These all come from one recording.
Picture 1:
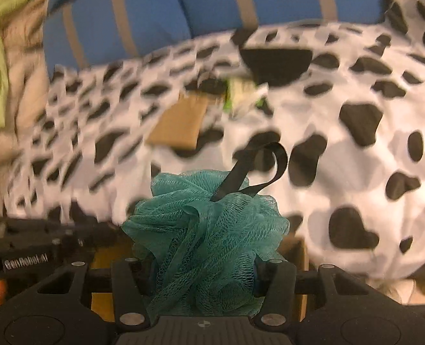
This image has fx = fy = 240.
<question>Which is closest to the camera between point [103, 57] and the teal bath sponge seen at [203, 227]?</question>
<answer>teal bath sponge seen at [203, 227]</answer>
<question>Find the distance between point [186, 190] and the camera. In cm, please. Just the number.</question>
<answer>12.7</answer>
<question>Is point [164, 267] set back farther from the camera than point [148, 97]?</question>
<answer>No</answer>
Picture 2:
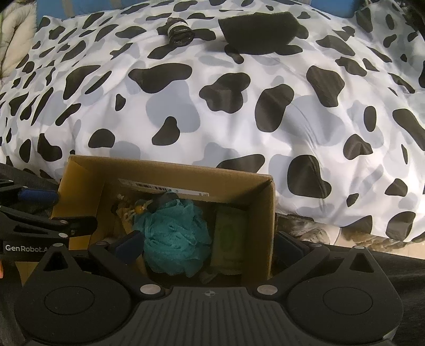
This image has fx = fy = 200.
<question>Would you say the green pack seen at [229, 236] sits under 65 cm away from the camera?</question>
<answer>Yes</answer>
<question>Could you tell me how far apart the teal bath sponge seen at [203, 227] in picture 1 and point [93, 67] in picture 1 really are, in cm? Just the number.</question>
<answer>86.6</answer>
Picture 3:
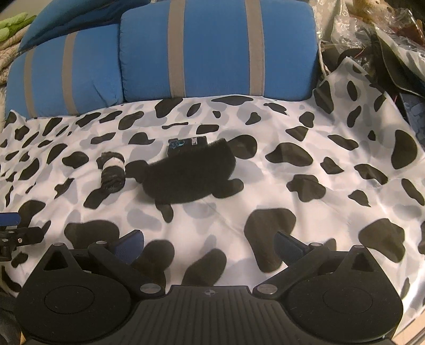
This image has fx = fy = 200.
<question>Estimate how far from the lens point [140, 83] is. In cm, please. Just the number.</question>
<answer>50.9</answer>
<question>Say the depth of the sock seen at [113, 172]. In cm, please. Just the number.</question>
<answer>30.1</answer>
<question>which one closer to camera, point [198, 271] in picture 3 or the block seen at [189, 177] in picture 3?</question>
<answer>point [198, 271] in picture 3</answer>
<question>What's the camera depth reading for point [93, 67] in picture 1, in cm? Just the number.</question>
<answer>74.1</answer>
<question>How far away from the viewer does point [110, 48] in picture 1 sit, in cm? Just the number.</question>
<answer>68.7</answer>
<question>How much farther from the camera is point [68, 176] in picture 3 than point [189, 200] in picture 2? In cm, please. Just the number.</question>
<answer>9.5</answer>
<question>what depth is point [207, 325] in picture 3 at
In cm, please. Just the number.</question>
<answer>4.2</answer>
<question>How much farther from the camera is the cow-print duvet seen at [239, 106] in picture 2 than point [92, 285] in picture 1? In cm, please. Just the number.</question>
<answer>15.8</answer>
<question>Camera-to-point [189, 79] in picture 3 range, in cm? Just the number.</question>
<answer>49.0</answer>
